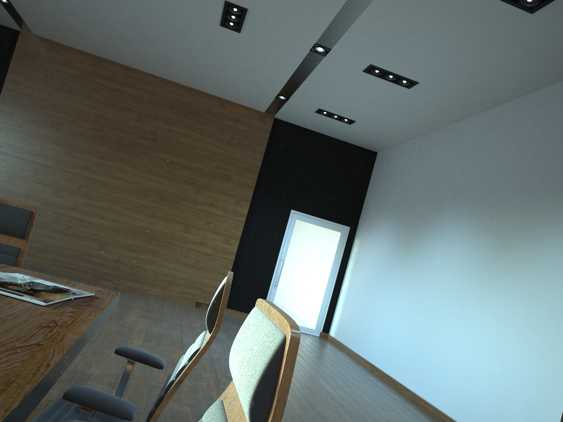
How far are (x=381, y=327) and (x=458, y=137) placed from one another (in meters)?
2.91

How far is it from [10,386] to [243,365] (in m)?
0.53

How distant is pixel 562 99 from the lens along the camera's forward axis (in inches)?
190

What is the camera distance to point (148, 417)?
1.57 metres

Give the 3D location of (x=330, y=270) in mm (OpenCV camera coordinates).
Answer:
(936, 696, 9263)

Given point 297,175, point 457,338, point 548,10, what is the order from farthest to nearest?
point 297,175
point 457,338
point 548,10

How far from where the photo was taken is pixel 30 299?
1915 millimetres

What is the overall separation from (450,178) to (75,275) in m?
6.13

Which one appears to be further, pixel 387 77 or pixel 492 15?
pixel 387 77

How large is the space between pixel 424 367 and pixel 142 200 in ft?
17.5

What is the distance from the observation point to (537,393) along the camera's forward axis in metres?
4.12

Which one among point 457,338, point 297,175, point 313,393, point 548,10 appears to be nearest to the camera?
point 548,10

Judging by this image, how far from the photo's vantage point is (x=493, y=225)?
533 cm

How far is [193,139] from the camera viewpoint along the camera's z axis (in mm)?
8603

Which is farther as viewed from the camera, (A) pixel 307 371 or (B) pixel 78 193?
(B) pixel 78 193

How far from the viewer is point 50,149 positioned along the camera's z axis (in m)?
8.11

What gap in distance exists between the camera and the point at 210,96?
8662 millimetres

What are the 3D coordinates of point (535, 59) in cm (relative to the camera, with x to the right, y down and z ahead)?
(243, -167, 465)

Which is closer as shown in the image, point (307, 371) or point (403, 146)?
point (307, 371)

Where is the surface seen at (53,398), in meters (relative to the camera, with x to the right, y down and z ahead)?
(-0.93, 0.68, 2.00)

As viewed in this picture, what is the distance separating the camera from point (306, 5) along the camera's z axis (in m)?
4.84

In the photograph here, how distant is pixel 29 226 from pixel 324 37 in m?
3.79

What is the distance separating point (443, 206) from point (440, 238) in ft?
1.51
